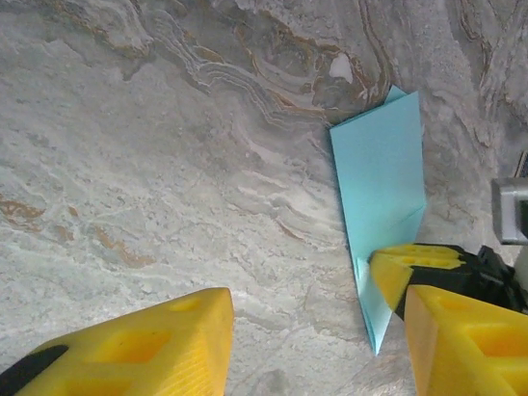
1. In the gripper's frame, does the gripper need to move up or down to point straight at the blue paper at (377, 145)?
down
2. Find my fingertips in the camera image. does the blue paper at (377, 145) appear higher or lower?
higher
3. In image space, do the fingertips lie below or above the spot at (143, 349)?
above
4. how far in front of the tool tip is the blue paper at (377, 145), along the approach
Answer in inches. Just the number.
7.5
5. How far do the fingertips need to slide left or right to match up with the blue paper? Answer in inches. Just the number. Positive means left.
-1.8
